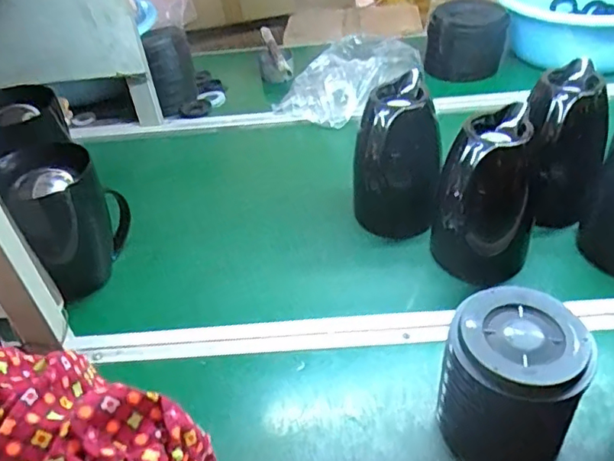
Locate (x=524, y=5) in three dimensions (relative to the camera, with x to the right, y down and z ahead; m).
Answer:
(0.499, -0.517, 1.272)

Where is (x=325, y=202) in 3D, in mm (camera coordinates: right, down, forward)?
(30, -44, 874)

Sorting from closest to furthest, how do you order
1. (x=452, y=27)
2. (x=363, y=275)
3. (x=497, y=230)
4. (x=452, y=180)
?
(x=452, y=180) → (x=497, y=230) → (x=363, y=275) → (x=452, y=27)

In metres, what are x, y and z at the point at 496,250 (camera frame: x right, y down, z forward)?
(0.248, 0.027, 0.727)

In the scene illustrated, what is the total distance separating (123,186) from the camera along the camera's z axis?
0.987 metres

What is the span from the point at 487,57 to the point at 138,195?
0.791 meters

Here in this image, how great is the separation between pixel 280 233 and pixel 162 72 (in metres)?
0.484

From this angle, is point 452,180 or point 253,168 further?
point 253,168

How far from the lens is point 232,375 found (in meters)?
0.650

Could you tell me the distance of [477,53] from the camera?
119.3 centimetres

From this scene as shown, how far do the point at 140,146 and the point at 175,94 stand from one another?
0.168 metres

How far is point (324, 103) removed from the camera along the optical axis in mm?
1051

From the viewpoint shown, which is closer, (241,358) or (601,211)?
(241,358)

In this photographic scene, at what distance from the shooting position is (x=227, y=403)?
62.6 centimetres

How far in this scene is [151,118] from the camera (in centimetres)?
110.9

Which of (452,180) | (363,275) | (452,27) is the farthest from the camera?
(452,27)

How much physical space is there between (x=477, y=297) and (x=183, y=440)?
1.145 feet

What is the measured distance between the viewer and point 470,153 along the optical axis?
0.624 metres

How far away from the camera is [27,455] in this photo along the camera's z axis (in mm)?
247

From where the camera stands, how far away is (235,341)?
68.9 cm

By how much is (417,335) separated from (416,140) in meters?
0.280

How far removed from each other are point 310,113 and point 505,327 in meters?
0.676

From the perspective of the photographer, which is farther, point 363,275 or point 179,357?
point 363,275
